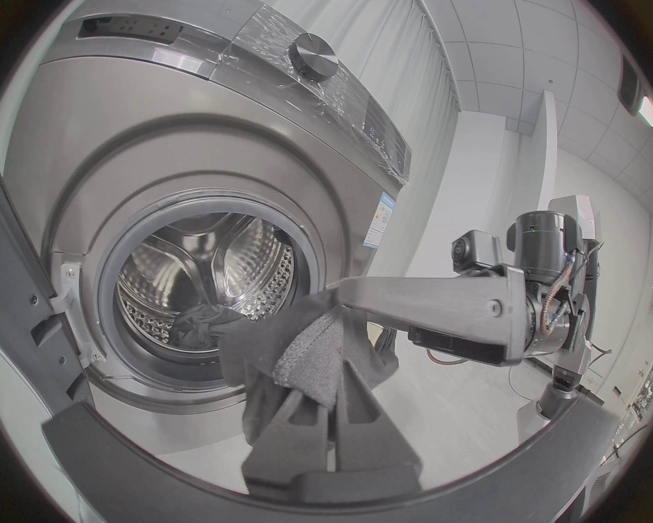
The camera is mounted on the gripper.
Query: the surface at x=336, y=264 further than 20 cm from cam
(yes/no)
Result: Yes
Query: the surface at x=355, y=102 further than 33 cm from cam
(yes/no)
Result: No
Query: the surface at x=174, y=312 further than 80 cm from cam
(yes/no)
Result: No
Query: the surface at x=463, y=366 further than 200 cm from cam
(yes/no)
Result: No
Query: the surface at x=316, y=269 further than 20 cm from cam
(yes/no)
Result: Yes
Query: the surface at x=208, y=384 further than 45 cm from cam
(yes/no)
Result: No
